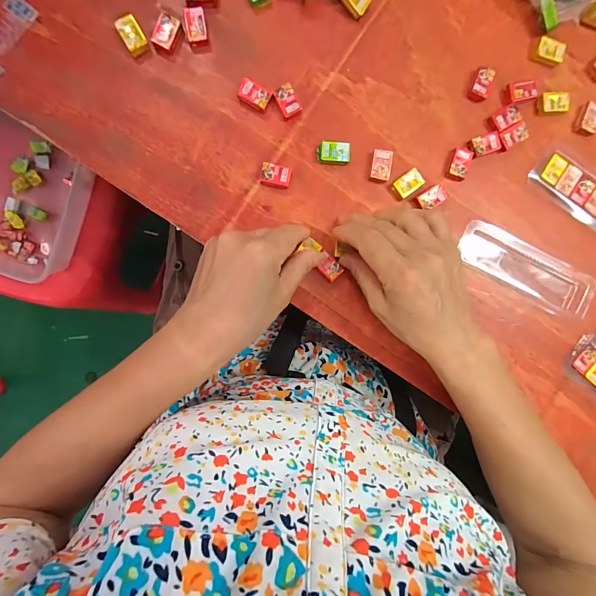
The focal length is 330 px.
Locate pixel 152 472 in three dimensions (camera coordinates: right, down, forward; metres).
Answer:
(-0.080, 0.096, 0.185)

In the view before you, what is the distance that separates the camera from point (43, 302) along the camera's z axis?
2.070 ft

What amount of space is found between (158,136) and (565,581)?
1.553 ft

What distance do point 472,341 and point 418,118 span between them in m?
0.202

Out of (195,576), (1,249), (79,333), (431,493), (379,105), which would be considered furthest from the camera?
(79,333)

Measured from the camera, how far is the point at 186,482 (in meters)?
0.179

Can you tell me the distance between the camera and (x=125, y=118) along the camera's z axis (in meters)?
0.283

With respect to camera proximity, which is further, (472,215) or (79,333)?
(79,333)

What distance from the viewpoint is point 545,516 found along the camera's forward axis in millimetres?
253

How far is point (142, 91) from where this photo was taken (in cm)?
28.3

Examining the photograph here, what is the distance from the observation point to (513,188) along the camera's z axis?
30.7 cm

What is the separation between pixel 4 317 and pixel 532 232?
115.8cm

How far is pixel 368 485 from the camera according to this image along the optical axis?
8.45 inches

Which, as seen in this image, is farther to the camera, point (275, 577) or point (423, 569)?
point (423, 569)

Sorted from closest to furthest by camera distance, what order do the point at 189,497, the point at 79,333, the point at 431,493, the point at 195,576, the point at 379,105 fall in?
1. the point at 195,576
2. the point at 189,497
3. the point at 431,493
4. the point at 379,105
5. the point at 79,333

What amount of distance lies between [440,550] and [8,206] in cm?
71.9

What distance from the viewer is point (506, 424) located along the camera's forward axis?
24.9 cm

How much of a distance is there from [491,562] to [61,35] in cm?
48.8

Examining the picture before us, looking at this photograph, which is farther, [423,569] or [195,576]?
[423,569]

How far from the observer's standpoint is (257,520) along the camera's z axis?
0.178m

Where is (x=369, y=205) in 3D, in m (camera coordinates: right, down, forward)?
(0.065, -0.084, 0.301)

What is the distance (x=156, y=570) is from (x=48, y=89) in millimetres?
348

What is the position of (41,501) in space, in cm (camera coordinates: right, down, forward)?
(-17.8, 14.1, 23.4)
